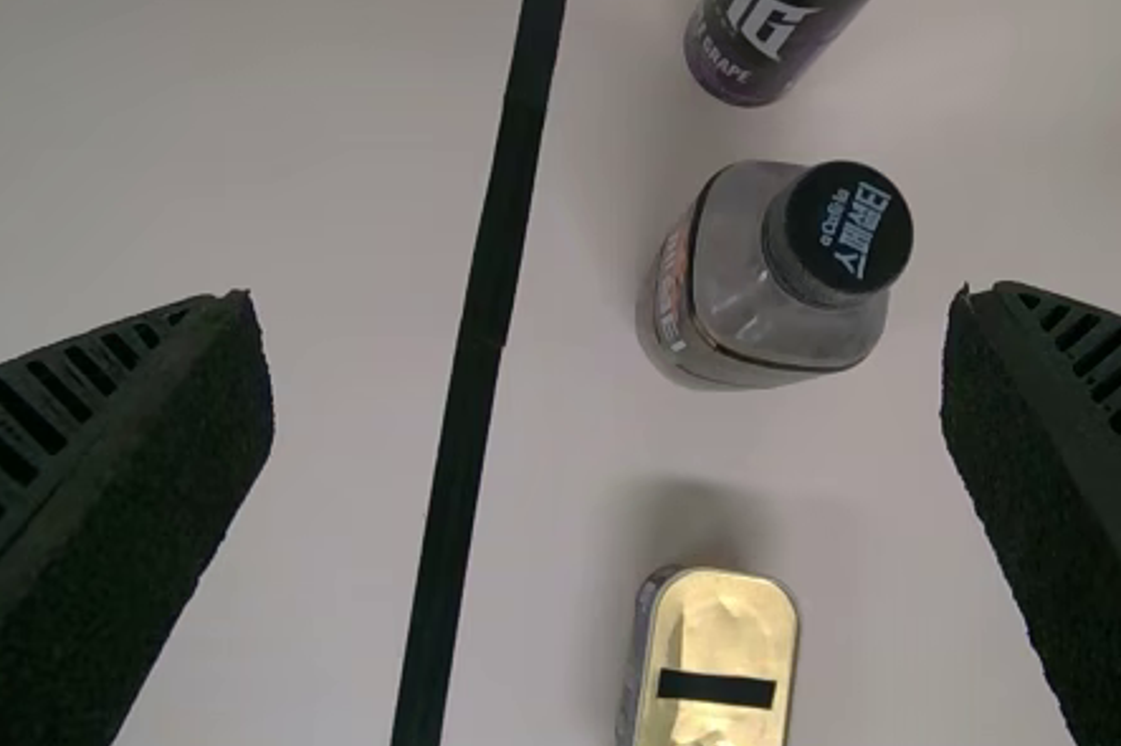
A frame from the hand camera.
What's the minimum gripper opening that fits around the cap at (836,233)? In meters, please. 0.041 meters.
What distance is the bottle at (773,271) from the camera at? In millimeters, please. 279 millimeters.
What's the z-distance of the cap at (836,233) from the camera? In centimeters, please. 27.2 centimeters.
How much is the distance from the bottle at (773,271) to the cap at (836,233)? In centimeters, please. 2.1 centimeters.
